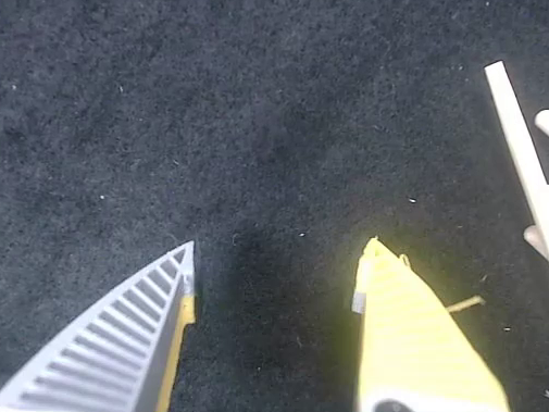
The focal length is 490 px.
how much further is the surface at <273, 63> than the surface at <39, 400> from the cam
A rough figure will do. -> About 68 mm further away.
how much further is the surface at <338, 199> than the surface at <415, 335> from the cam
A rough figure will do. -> About 50 mm further away.
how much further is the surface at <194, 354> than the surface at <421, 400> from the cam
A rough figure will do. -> About 65 mm further away.
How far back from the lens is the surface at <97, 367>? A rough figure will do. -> Roughly 83 mm from the viewpoint.
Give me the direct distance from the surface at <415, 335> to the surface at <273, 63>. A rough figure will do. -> 86 mm or so.
